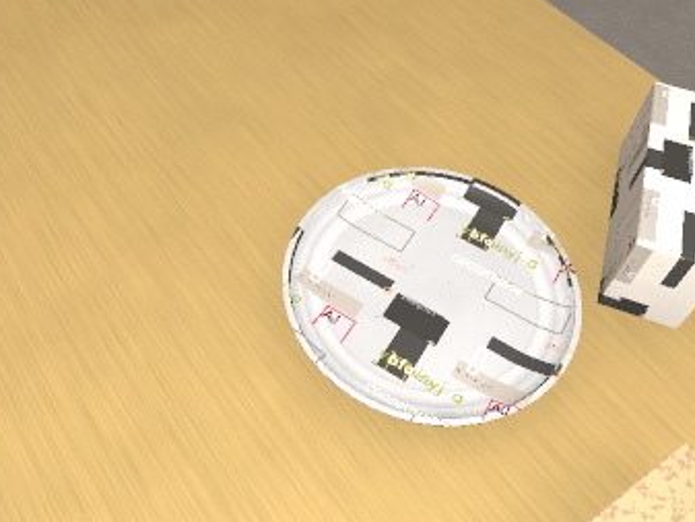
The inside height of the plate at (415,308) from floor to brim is 0.01 m.
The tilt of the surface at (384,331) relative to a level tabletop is 0 degrees.
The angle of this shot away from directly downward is 34 degrees.
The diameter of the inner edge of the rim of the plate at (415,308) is 0.16 m.
